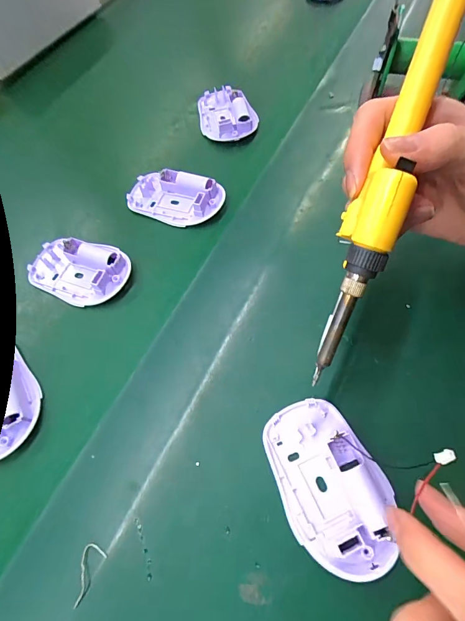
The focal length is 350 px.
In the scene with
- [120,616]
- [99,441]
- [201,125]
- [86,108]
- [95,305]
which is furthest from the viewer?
[86,108]

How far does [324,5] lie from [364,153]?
0.45 m

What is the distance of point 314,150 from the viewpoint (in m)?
0.35

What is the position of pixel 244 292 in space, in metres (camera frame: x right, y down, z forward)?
(0.009, -0.015, 0.283)

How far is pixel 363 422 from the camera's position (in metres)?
0.23

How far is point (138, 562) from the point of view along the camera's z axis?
20.4cm

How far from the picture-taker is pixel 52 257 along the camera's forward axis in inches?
12.43

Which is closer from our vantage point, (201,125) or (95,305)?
(95,305)

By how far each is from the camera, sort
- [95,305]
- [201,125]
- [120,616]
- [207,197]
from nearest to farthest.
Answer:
[120,616]
[95,305]
[207,197]
[201,125]

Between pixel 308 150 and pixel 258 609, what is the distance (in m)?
0.36

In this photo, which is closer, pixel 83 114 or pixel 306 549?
pixel 306 549

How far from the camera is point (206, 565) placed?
7.94 inches

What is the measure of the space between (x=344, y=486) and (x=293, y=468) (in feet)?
0.10

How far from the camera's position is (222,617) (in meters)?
0.19

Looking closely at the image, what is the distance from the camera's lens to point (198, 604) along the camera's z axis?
194 mm

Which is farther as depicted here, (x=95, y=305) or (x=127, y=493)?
(x=95, y=305)

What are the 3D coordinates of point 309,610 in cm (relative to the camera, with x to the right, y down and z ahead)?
(4.2, 16.3, 18.9)

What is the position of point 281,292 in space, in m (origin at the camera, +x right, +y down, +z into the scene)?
(0.040, -0.014, 0.283)

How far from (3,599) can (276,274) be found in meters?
0.27

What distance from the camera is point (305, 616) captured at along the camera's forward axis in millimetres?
189

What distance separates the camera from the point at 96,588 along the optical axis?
0.20m

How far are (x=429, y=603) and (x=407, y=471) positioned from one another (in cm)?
9.3

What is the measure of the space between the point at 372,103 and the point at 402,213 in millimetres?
70
